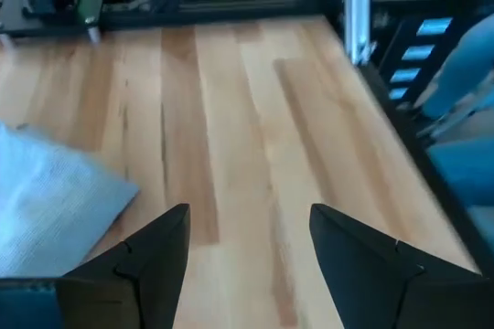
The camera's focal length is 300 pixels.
The gripper must shift which way to line up with the light blue towel at (29, 201), left or right? left
How far should the end effector advance along its axis to be level with the light blue towel at (29, 201)? A rough figure will do. 103 millimeters
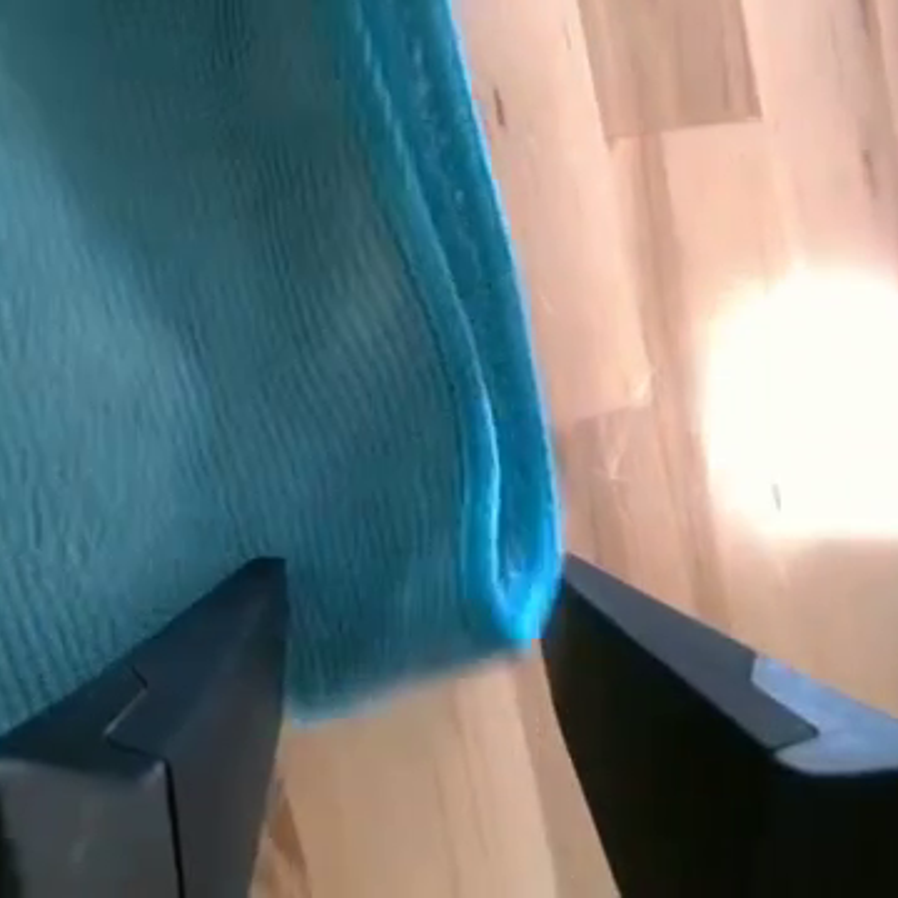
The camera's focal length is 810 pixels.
The gripper must shift which way to line up with the light blue towel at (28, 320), left or right? left
How far should the end effector advance along its axis to be level with the light blue towel? A rough figure will do. 11 millimeters
